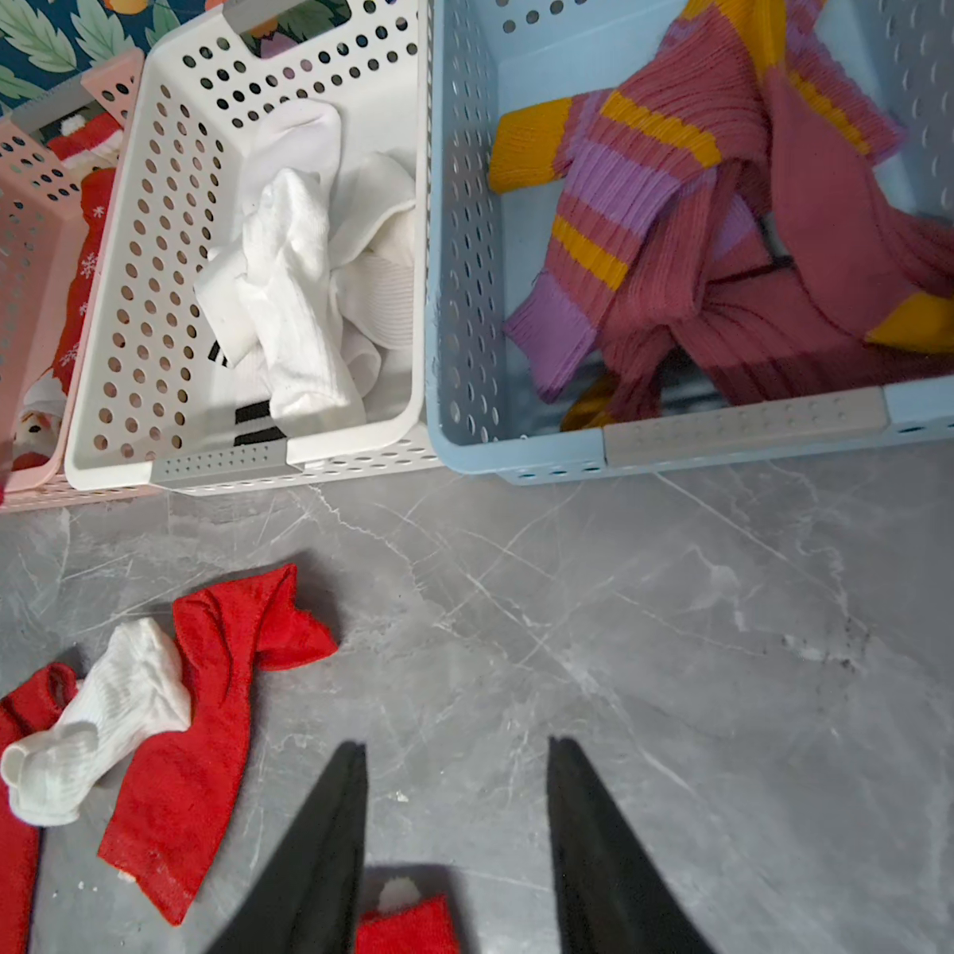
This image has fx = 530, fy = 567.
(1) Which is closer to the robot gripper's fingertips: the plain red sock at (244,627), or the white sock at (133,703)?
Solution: plain red sock
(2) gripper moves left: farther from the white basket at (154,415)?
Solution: No
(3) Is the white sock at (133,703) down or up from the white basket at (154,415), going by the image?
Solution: down
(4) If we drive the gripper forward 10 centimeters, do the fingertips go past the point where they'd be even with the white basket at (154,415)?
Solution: No
